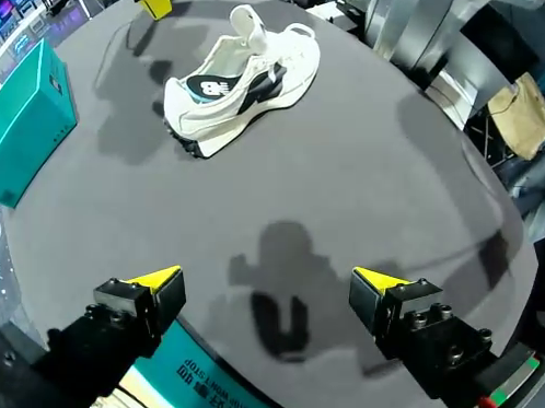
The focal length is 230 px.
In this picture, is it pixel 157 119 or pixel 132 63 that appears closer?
pixel 157 119

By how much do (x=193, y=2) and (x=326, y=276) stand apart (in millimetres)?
751

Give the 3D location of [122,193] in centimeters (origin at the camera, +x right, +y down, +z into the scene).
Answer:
(-24.0, -1.4, 31.4)

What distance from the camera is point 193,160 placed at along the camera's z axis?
32.9 cm

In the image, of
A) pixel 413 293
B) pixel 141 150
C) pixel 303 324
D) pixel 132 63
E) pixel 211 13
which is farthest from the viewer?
pixel 211 13

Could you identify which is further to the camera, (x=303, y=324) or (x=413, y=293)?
(x=303, y=324)

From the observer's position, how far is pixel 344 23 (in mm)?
724

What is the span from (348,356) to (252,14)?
18.01 inches

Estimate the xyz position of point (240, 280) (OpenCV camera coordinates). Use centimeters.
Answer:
(-4.2, 10.1, 29.1)

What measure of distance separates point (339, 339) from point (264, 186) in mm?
242

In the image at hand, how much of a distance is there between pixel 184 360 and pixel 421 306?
0.829ft

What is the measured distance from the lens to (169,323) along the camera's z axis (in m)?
0.082

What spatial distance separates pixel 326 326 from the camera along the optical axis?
0.908ft

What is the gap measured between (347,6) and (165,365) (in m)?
1.317

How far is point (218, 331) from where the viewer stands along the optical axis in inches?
10.71

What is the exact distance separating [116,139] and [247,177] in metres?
0.258

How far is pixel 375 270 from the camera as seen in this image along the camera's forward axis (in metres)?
0.295

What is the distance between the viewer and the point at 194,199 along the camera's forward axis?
0.315 meters

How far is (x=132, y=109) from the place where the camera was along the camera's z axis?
35.1 cm

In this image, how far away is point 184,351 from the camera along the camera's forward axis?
22.3 cm

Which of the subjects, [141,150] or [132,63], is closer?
[141,150]

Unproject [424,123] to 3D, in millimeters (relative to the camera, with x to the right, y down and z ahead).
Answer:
(291, -151, 355)

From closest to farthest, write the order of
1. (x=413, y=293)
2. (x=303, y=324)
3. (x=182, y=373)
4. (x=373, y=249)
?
(x=413, y=293), (x=182, y=373), (x=303, y=324), (x=373, y=249)
